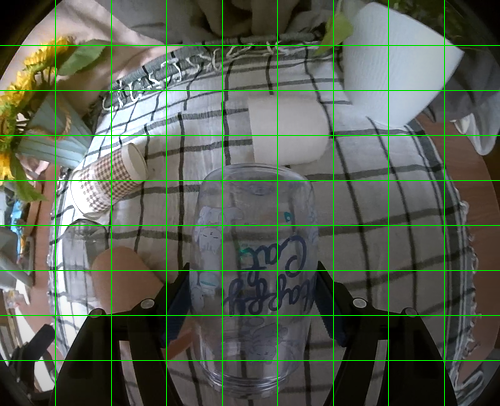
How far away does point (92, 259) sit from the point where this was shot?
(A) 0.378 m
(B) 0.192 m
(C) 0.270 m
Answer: B
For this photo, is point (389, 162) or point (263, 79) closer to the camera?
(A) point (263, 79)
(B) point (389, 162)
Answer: B
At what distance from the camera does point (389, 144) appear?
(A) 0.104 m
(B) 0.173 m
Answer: B
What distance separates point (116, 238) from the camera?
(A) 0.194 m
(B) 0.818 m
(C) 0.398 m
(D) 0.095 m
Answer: A
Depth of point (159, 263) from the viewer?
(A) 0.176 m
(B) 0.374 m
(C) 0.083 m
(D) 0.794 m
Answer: A
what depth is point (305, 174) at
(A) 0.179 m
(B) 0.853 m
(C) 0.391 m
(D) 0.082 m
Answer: A
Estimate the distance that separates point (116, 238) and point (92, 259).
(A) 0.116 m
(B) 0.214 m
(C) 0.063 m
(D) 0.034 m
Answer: C
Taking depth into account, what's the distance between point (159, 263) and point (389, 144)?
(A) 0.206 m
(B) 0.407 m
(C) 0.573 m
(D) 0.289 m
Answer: D
